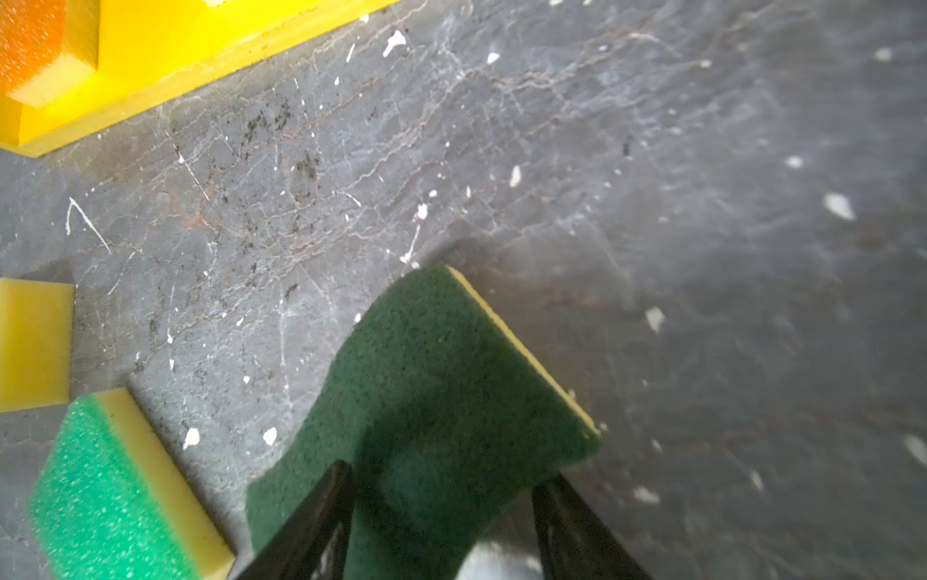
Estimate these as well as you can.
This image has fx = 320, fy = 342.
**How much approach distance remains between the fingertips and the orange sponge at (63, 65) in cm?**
17.1 cm.

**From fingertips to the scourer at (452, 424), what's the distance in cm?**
1.5 cm.

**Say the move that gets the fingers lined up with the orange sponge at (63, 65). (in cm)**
Left: 22.4 cm and up: 11.3 cm.

